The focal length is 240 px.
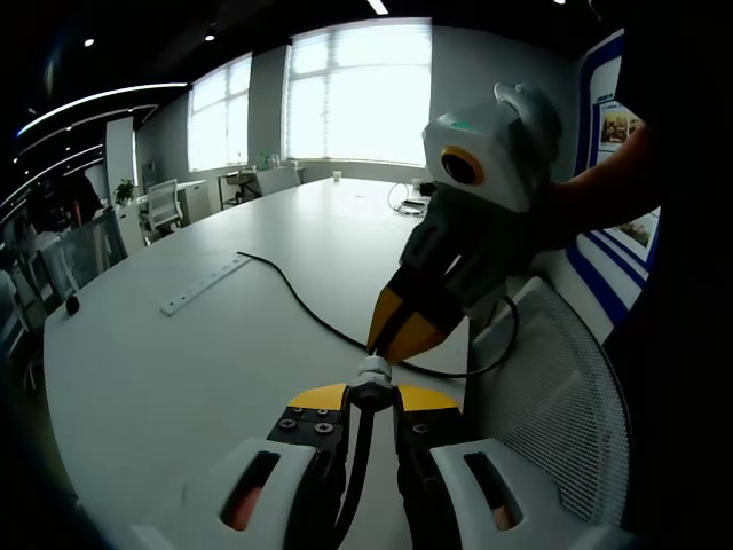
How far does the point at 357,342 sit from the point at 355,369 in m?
0.053

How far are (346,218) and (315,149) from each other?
2179 mm

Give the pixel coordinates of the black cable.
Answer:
(356,470)

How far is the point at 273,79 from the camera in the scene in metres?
2.250

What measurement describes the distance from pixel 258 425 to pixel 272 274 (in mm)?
384

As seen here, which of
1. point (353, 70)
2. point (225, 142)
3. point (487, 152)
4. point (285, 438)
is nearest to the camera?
point (285, 438)

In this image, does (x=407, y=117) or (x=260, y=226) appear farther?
(x=407, y=117)

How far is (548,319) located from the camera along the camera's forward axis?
0.249 meters

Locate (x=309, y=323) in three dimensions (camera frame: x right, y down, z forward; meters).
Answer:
(-0.108, 0.082, 0.417)

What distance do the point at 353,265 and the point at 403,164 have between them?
2.070 m

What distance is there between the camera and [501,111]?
93 millimetres

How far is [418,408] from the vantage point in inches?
3.30

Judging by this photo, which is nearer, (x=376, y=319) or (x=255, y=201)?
(x=376, y=319)

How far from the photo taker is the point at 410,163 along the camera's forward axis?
7.533ft

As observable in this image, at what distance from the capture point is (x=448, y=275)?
15.7 centimetres

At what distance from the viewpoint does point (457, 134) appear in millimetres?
104

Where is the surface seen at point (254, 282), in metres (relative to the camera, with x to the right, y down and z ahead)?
(-0.269, 0.012, 0.521)

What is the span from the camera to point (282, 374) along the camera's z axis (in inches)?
12.43
